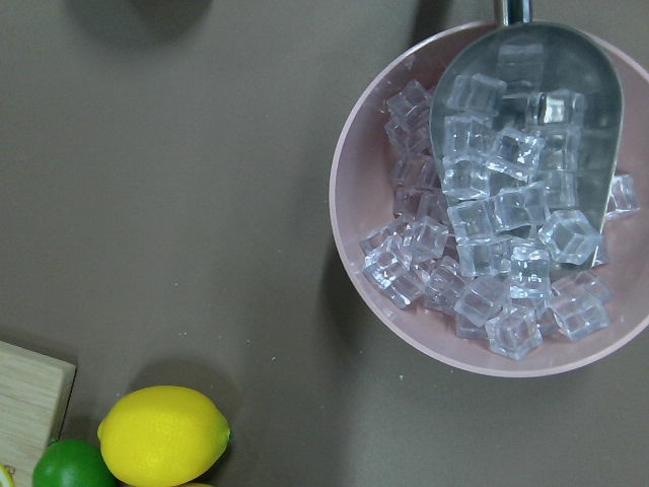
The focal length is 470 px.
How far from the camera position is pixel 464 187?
0.27 metres

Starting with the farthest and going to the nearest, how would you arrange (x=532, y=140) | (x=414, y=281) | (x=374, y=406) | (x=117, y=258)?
(x=117, y=258), (x=374, y=406), (x=414, y=281), (x=532, y=140)

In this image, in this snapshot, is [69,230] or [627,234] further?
[69,230]

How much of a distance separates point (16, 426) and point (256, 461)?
18.6 centimetres

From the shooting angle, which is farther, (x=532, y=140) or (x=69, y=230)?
(x=69, y=230)

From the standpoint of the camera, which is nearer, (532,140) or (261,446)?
(532,140)

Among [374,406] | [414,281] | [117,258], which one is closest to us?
[414,281]

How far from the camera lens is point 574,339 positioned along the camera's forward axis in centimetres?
27.5

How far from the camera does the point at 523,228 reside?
27.0 centimetres

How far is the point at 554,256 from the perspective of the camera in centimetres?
26.9

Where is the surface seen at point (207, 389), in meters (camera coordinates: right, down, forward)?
(-0.093, 0.115, 0.368)

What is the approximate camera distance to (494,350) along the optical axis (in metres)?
0.28

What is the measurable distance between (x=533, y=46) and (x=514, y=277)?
13.0cm

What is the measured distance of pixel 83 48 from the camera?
395 mm

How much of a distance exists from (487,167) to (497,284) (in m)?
0.07

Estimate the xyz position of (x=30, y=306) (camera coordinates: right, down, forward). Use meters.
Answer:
(-0.243, 0.054, 0.386)

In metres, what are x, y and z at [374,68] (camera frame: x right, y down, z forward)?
(0.039, -0.137, 0.370)

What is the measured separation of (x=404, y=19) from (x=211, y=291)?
0.864 feet

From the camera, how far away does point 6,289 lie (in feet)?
1.28

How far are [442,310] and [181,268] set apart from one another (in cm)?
20.5

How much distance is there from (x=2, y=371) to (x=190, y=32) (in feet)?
1.01

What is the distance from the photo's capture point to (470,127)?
0.899 feet

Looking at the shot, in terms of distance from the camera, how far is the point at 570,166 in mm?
270
